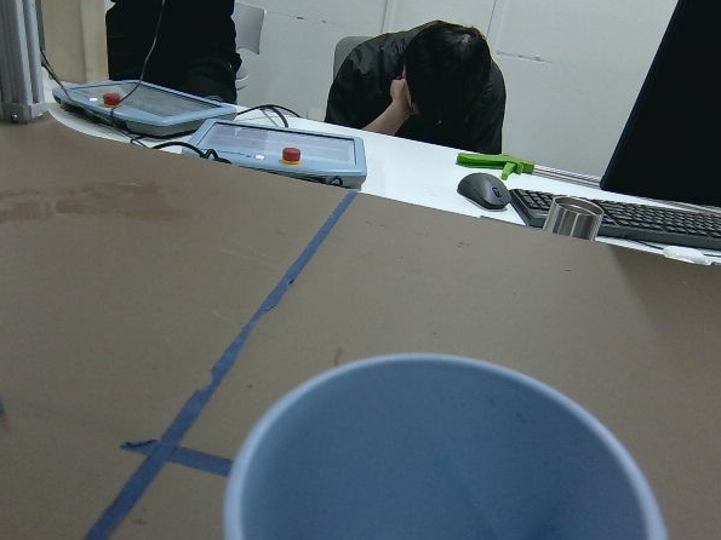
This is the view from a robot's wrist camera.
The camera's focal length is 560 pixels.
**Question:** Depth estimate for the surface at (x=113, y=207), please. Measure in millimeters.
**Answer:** 492

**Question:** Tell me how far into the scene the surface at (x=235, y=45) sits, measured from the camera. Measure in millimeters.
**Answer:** 1714

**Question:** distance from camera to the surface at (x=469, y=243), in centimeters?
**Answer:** 53.5

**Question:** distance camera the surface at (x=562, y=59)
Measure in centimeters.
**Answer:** 226.7

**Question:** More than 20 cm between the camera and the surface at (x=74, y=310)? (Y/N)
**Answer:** Y

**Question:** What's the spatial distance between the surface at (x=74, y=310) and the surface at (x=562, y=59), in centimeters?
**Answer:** 233.3

